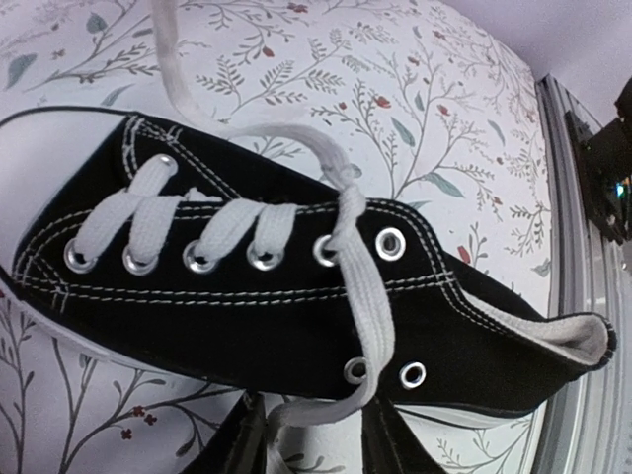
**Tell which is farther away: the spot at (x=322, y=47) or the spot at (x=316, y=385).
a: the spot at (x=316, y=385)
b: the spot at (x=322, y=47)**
b

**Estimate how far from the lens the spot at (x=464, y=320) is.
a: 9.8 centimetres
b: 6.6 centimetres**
a

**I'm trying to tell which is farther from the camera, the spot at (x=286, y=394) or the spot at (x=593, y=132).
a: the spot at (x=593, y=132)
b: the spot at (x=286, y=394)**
a

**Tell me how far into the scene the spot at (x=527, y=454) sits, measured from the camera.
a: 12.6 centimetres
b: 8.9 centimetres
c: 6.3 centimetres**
a

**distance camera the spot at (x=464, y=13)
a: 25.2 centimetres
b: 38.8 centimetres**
b

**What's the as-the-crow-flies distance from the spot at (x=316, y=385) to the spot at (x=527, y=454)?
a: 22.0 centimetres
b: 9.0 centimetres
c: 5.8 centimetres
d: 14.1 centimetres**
d

